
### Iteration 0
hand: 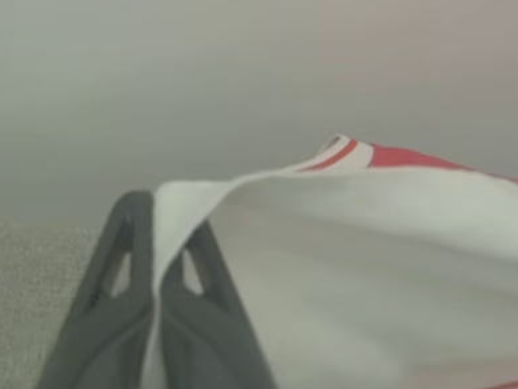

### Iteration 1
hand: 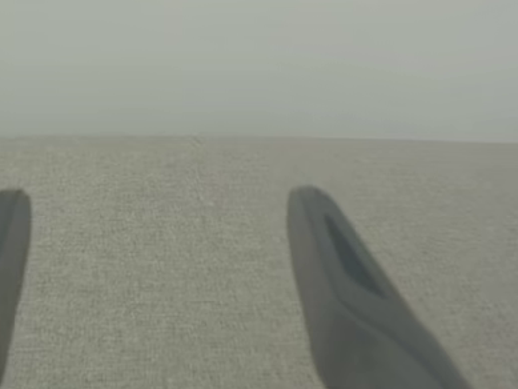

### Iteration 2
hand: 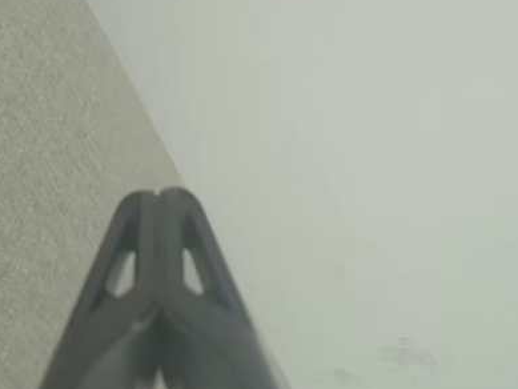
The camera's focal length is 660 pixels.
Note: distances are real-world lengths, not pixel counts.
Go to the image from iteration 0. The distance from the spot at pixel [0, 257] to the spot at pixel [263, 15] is 0.210 m.
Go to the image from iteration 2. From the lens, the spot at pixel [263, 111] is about 0.680 m away.
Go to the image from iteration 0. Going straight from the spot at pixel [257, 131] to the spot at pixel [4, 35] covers 0.161 m.
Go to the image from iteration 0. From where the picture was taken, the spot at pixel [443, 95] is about 0.400 m away.
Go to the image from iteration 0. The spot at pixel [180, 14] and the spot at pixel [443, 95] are 0.163 m apart.
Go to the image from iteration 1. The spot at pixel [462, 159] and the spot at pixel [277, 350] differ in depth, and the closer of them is the spot at pixel [277, 350].
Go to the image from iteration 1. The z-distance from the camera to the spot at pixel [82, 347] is 0.272 m.
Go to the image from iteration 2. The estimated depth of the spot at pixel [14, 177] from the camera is 0.262 m.
